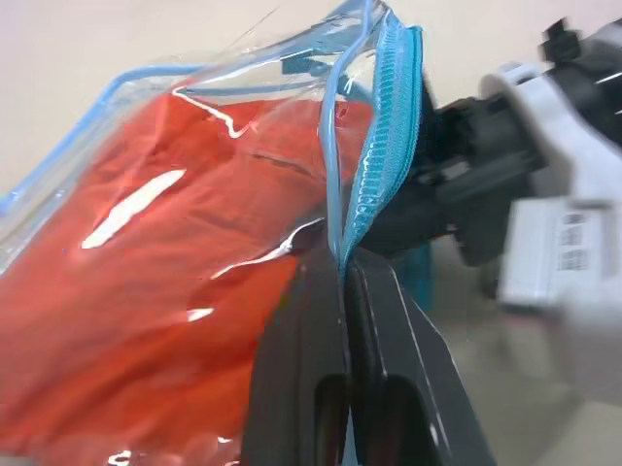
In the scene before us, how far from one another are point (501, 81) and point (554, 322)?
0.083m

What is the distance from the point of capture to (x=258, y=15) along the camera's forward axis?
374 millimetres

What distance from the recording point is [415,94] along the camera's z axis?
11.7cm

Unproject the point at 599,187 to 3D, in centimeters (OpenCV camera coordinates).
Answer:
(7.3, -1.2, 9.6)

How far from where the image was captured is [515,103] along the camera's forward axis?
0.122 meters

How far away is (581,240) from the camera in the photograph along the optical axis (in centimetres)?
8.9

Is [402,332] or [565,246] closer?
[402,332]

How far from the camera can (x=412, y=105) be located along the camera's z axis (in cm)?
11.5

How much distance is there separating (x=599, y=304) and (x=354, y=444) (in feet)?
0.186

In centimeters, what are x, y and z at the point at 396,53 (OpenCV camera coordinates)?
(2.8, -5.9, 12.4)

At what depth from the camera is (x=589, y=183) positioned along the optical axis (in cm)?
9.8

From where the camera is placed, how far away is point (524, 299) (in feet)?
0.284

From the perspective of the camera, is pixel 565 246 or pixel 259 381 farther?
pixel 565 246

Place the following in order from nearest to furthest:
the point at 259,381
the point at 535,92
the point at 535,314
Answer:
1. the point at 259,381
2. the point at 535,314
3. the point at 535,92

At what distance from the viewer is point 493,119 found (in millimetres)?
124

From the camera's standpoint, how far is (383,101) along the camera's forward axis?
4.45 inches

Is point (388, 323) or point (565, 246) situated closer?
point (388, 323)

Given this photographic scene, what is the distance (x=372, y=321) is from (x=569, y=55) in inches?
5.54

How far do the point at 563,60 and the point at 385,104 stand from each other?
8.2cm

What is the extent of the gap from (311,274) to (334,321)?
0.044ft

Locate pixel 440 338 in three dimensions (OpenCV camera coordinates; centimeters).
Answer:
(2.2, 1.8, 6.5)

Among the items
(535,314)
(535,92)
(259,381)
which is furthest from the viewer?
(535,92)

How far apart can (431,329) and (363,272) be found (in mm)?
17
